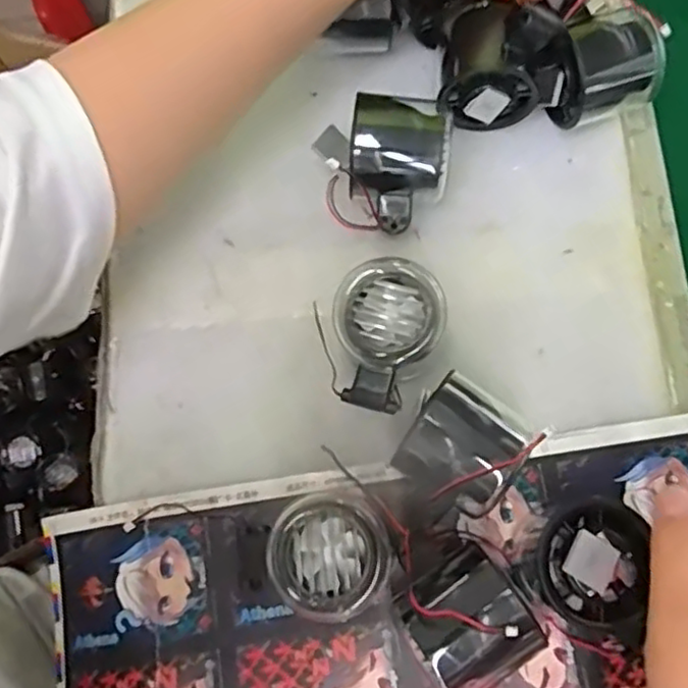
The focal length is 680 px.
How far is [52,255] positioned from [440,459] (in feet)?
0.674

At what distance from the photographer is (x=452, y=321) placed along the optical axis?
0.388m

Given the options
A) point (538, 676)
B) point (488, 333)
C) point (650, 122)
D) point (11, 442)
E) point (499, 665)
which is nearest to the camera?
point (499, 665)

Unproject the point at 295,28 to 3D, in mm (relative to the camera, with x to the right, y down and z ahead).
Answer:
(-24, -160, 343)

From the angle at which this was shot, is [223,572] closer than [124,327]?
Yes

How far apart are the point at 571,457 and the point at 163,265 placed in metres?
0.260

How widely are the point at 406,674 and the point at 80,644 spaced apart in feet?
0.559

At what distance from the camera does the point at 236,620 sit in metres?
0.355

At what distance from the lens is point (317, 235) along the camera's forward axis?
404 mm

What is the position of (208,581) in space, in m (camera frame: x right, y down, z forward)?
(-0.071, 0.124, 0.360)

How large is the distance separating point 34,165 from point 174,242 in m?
0.123

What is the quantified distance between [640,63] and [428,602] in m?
0.325

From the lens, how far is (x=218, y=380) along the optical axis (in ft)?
1.264

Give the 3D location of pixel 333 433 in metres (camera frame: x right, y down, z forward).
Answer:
(-0.005, 0.049, 0.377)

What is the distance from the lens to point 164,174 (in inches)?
14.26

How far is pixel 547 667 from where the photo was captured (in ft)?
1.131

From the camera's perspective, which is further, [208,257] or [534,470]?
[208,257]

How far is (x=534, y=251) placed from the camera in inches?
15.82

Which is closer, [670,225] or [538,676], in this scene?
[538,676]

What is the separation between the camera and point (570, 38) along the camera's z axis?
0.377 m

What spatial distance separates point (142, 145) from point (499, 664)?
1.005 feet

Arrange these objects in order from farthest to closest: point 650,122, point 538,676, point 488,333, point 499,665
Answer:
point 650,122
point 488,333
point 538,676
point 499,665

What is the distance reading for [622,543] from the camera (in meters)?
0.309
